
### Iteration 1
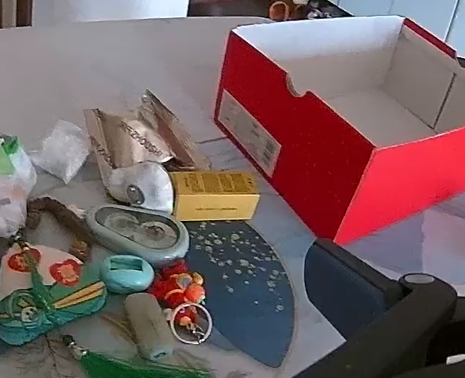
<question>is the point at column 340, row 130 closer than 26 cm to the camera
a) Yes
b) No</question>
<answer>b)</answer>

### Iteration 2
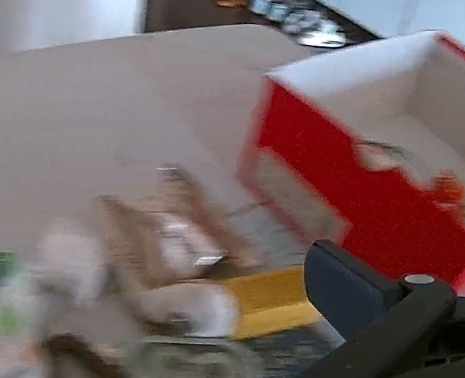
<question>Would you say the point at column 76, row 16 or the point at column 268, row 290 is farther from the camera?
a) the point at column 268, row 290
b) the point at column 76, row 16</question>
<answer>b)</answer>
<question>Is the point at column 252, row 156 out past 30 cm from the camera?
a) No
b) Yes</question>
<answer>b)</answer>
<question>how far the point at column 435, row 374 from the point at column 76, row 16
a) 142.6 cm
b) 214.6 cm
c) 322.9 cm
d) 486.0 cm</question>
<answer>a)</answer>

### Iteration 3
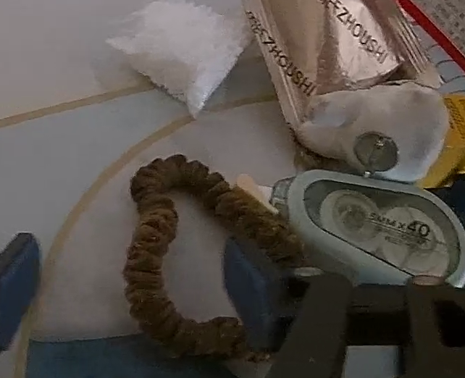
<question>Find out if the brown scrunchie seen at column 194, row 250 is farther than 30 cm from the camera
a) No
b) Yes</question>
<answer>a)</answer>
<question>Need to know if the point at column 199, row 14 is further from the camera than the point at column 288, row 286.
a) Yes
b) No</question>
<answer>a)</answer>
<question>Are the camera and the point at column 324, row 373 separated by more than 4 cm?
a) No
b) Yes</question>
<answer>b)</answer>

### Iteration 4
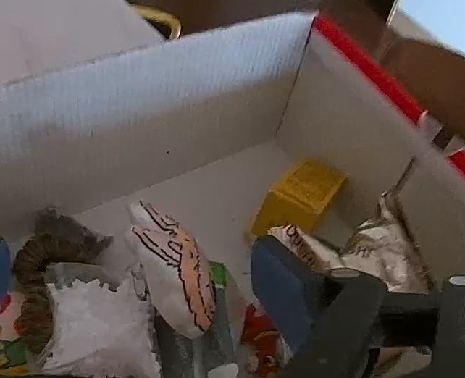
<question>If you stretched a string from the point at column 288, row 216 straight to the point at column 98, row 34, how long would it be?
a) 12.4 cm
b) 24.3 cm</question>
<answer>b)</answer>
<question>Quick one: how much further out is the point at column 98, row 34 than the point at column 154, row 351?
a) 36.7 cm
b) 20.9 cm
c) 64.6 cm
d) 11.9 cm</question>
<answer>b)</answer>
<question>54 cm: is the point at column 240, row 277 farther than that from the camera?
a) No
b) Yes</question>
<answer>a)</answer>
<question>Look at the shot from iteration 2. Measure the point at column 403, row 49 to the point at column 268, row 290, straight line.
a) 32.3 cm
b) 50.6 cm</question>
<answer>a)</answer>
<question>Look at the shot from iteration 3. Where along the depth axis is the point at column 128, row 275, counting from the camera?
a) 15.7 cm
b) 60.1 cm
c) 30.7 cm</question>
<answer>a)</answer>
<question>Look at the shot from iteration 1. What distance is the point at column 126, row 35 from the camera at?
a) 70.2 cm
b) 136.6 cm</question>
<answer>a)</answer>
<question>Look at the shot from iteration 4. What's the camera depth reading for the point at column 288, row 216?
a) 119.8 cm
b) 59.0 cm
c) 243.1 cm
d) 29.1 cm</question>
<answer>d)</answer>
